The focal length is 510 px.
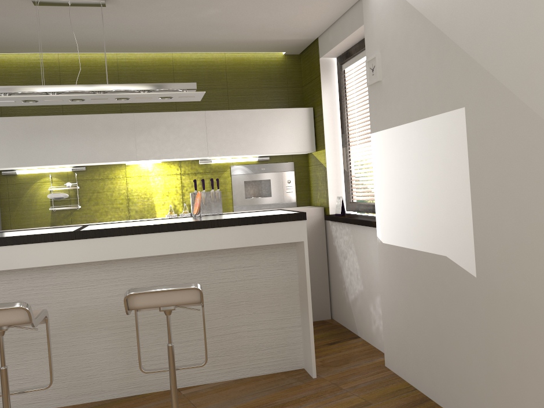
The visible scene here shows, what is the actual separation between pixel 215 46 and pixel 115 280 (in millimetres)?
2500

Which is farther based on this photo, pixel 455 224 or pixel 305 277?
pixel 305 277

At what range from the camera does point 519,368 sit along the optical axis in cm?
228

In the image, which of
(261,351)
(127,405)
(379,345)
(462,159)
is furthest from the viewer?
(379,345)

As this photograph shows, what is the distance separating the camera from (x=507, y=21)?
218 centimetres

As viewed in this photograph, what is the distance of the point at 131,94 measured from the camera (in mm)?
3354

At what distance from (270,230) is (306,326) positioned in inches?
28.9

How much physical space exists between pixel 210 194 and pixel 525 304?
329 centimetres

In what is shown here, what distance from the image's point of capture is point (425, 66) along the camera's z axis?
9.28ft

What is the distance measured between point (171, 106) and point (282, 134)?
1.13 metres

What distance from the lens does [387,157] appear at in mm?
3359

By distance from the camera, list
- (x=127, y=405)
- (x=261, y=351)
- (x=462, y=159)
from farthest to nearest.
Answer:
(x=261, y=351) → (x=127, y=405) → (x=462, y=159)

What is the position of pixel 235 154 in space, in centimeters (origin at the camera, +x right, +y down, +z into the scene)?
(-35, -47, 484)

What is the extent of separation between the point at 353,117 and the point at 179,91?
5.78ft

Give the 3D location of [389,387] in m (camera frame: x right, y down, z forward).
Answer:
(0.75, 1.16, 3.27)

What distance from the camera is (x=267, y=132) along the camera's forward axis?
4914mm

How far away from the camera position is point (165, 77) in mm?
5004

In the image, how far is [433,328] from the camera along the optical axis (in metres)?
2.96

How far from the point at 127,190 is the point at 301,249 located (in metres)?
2.18

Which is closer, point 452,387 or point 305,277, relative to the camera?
point 452,387

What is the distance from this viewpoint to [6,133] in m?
4.37

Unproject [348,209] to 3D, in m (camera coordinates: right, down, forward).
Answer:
(0.71, 0.05, 4.78)

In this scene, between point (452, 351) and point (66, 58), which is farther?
point (66, 58)
